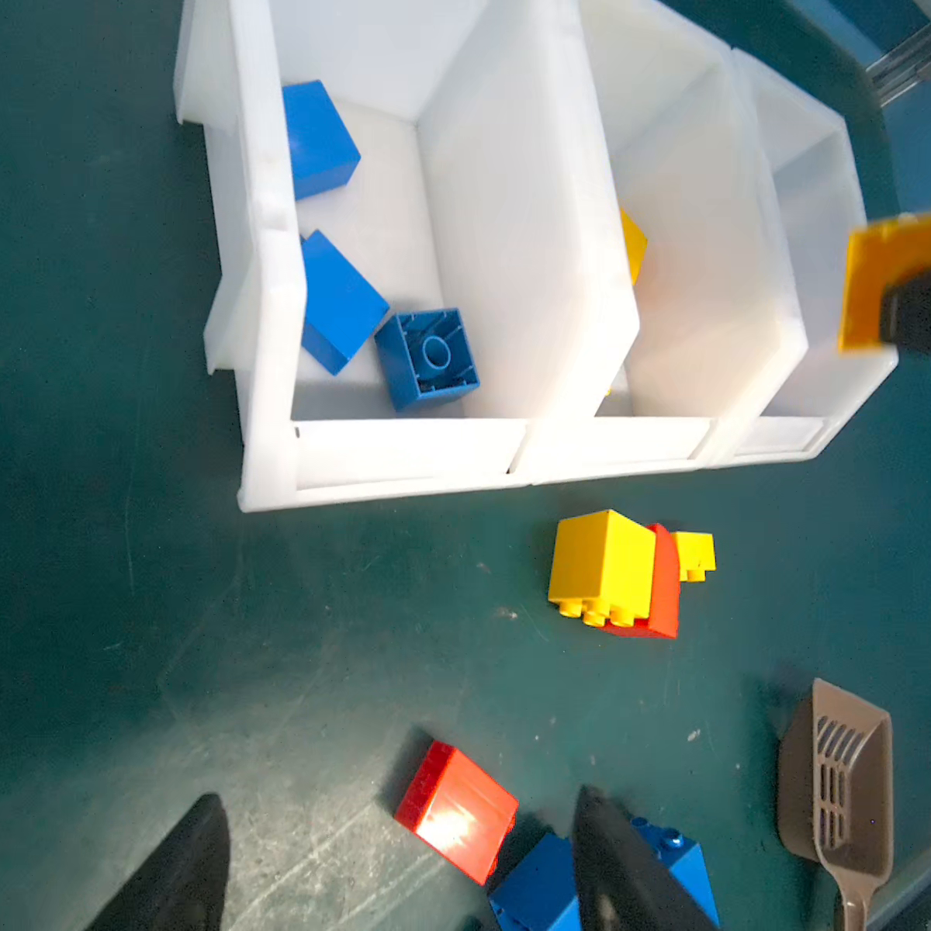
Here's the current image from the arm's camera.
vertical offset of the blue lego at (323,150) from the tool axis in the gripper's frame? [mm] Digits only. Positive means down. -110
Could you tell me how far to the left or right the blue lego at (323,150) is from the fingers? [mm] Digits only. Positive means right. -27
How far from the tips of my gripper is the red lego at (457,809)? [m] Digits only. 0.115
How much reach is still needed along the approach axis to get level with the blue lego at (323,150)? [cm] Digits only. 17.4
